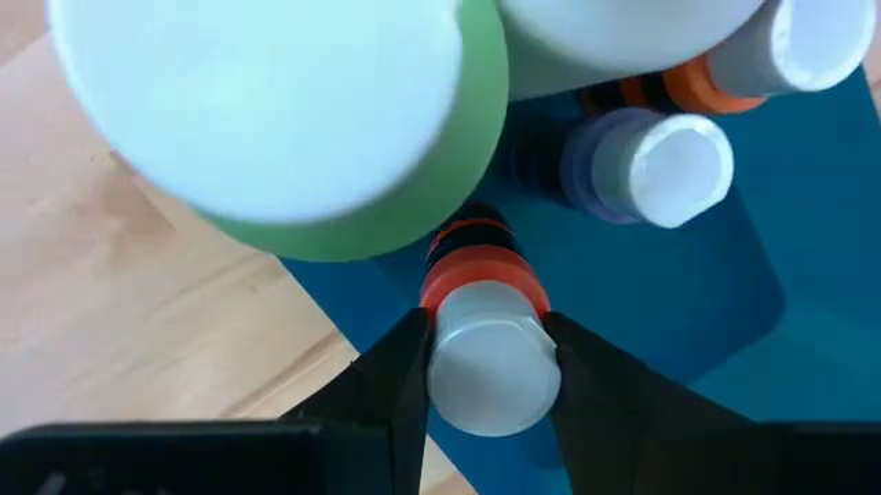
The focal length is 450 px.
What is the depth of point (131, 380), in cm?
20.4
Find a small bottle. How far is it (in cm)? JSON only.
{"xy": [635, 169], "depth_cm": 10.2}
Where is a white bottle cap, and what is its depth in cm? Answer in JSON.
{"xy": [796, 50], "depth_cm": 10.1}
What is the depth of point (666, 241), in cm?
22.1
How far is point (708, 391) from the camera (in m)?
0.241
